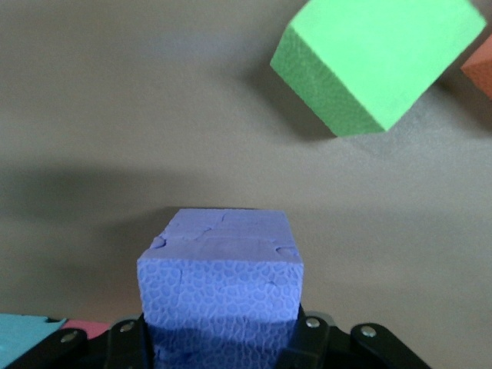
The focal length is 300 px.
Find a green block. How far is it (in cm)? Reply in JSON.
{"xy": [359, 59], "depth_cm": 12.0}
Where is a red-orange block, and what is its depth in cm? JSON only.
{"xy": [477, 67], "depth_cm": 16.9}
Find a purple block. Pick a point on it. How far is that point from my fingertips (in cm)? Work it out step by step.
Where the fingertips would meet: at (228, 294), depth ≈ 16.4 cm
Purple block: at (221, 273), depth ≈ 10.2 cm
Ahead = object depth - fingertip depth = 10.2 - 16.4 = -6.2 cm
Right of the fingertips ≈ 0.2 cm
Down from the fingertips ≈ -3.0 cm
Straight-line distance = sqrt(ahead^2 + right^2 + down^2) = sqrt((-6.2)^2 + 0.2^2 + (-3.0)^2) = 6.9 cm
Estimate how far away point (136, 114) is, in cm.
17.8
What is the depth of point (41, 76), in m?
0.174
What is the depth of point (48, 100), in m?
0.176
